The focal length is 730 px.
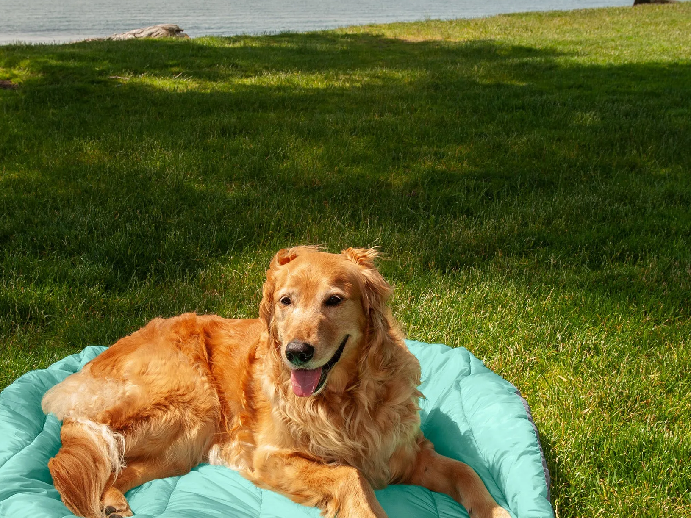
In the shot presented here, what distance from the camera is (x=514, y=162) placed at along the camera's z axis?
864 cm

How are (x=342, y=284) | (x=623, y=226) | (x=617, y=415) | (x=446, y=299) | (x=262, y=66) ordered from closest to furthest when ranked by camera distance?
(x=342, y=284), (x=617, y=415), (x=446, y=299), (x=623, y=226), (x=262, y=66)

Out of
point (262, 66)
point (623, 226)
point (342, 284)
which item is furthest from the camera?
point (262, 66)

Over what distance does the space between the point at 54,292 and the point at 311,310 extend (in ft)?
9.37

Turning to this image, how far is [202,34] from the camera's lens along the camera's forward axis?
2523 cm

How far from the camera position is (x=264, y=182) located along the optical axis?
25.5 feet

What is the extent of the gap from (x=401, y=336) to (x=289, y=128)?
6291 mm

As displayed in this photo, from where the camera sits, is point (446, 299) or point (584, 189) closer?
point (446, 299)

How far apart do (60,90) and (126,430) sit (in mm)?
8969

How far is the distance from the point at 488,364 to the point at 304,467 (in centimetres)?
175

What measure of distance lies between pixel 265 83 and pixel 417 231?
22.0ft

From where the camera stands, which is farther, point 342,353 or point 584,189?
point 584,189

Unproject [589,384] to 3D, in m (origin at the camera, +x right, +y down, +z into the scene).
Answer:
(1.45, 0.75, 4.47)

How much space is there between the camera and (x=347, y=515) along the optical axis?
325cm

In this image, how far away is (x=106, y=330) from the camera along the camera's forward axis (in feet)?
16.4

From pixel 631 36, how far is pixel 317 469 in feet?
63.2

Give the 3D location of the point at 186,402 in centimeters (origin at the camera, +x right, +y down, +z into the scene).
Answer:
(-84, 75, 375)

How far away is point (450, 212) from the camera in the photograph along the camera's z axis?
285 inches

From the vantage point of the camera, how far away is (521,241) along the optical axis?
6.58m

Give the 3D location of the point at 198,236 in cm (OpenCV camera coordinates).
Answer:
(-132, -20, 642)

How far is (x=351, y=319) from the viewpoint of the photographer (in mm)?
3474

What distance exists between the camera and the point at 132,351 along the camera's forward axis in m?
3.80

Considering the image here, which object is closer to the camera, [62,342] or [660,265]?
[62,342]
